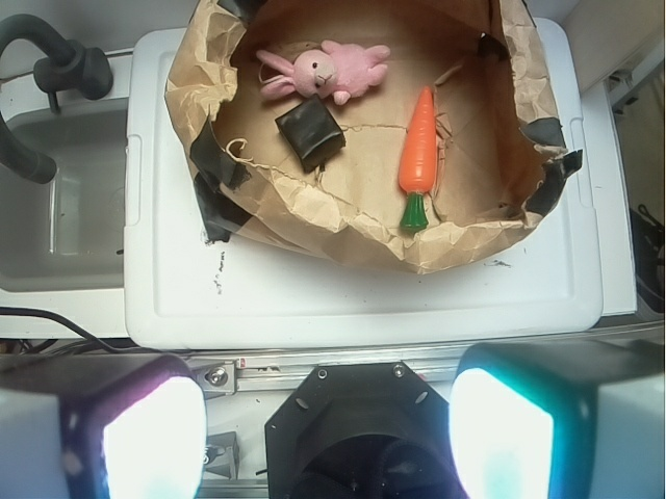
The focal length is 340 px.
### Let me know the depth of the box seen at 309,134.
Somewhere near 271 millimeters.

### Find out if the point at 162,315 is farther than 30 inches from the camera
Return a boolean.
false

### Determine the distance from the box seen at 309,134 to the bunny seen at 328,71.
Approximately 54 millimeters.

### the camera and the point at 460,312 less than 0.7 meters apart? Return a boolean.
true

